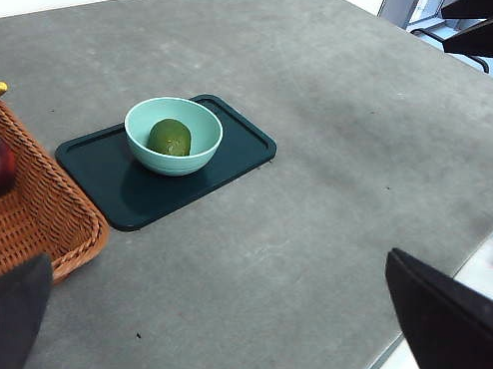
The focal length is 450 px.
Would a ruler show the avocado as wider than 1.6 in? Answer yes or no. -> Yes
